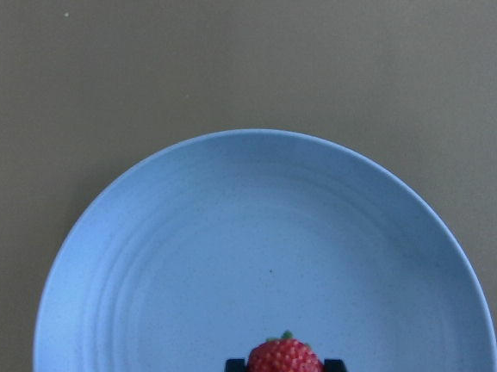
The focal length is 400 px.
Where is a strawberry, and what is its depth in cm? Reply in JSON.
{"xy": [286, 354], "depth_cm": 14.1}
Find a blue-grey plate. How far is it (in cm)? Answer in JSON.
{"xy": [238, 238], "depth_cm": 22.7}
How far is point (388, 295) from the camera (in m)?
0.213
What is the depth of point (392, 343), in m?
0.211
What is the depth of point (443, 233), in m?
0.192
